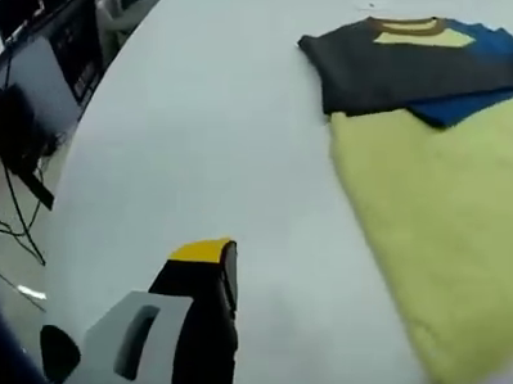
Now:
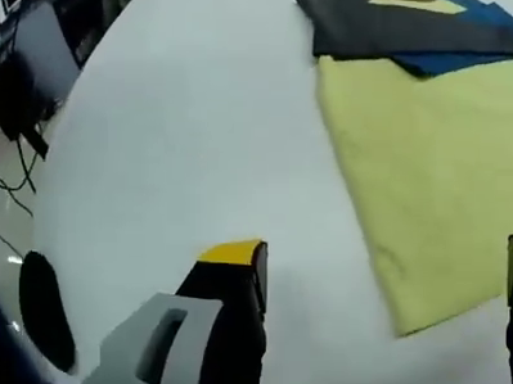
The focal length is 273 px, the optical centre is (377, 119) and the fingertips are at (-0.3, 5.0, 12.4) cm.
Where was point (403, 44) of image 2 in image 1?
[416, 90]
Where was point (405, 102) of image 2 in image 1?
[424, 157]
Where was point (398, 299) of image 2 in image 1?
[434, 366]
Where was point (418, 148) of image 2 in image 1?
[443, 210]
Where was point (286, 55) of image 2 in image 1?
[293, 111]
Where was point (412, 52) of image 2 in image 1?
[427, 99]
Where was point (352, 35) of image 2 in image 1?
[362, 83]
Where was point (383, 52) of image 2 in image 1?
[398, 102]
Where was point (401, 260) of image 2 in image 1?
[434, 327]
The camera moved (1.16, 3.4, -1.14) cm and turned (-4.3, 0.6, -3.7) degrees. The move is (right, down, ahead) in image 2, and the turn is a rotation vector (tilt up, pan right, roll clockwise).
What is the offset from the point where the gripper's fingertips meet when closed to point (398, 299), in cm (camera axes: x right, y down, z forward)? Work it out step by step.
In image 1: (434, 366)
Lens distortion: too large to triangulate
Estimated depth: about 13.5 cm
Right of the camera: about 1.2 cm
Down from the camera: about 10.6 cm
Offset = (right, down, depth) - fingertips = (1.2, 10.6, 13.5) - (-0.3, 5.0, 12.4) = (1.5, 5.6, 1.1) cm
Would closing now pinch that exact spot? no
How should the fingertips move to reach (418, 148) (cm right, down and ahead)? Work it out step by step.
In image 1: (443, 210)
Lens distortion: too large to triangulate
Estimated depth: about 21.1 cm
Right of the camera = (x - centre x) * depth / focal length = (418 - 377) * 21.1 / 273 = 3.2 cm
Down from the camera = (y - centre y) * depth / focal length = (148 - 119) * 21.1 / 273 = 2.2 cm
Offset = (right, down, depth) - fingertips = (3.2, 2.2, 21.1) - (-0.3, 5.0, 12.4) = (3.5, -2.8, 8.7) cm
Would closing now pinch that exact spot? no
